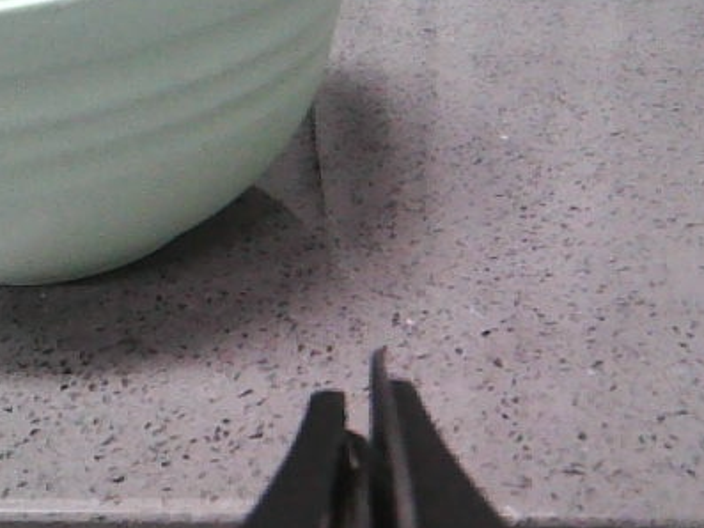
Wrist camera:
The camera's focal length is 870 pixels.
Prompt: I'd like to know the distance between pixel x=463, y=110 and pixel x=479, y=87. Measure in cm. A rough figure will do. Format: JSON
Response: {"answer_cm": 2}

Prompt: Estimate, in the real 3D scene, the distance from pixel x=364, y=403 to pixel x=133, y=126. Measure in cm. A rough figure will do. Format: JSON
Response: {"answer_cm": 10}

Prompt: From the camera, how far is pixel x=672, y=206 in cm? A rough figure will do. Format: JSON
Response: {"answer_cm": 27}

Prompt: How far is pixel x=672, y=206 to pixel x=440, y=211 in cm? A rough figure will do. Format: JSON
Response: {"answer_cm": 7}

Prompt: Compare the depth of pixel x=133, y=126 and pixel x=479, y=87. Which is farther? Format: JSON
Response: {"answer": "pixel x=479, y=87"}

